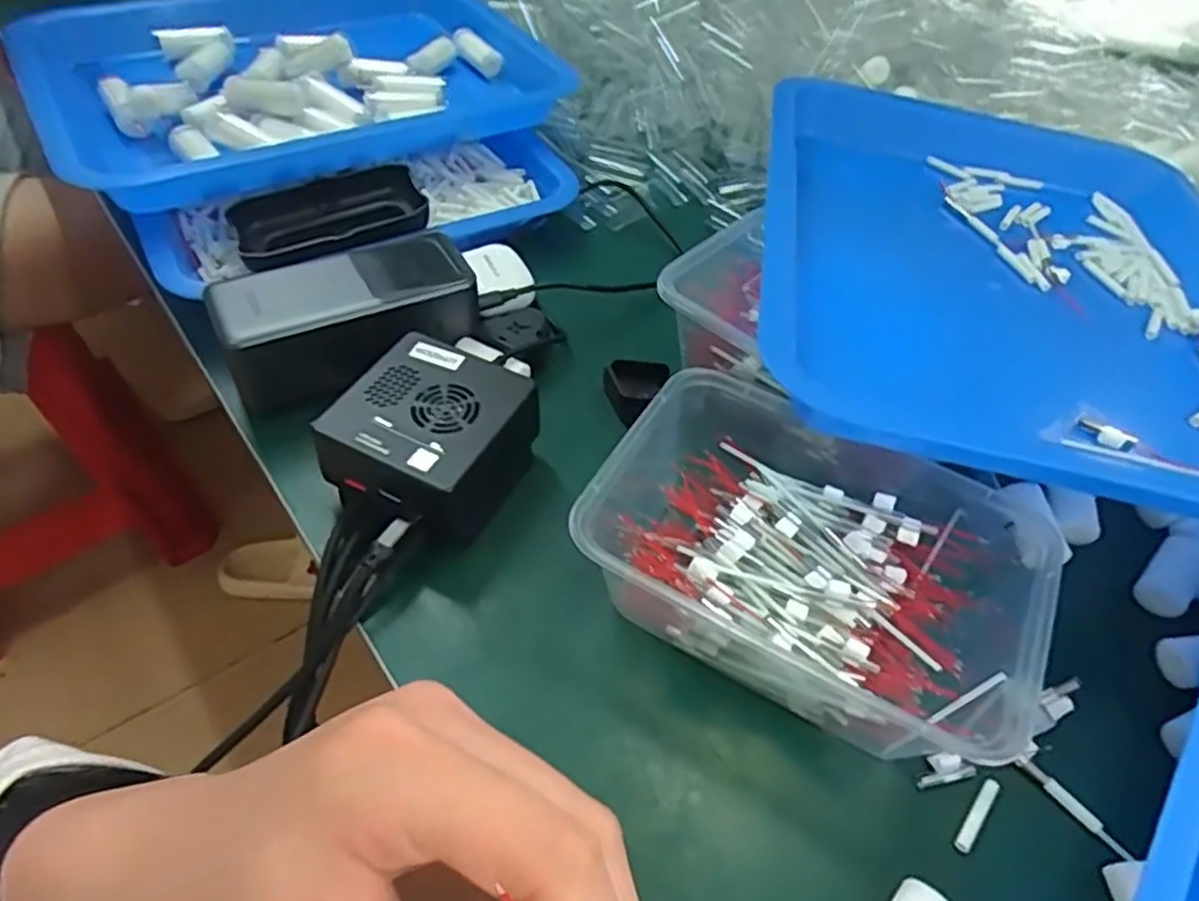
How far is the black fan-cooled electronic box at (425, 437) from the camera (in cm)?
34.6
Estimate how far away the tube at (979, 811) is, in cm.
27.6
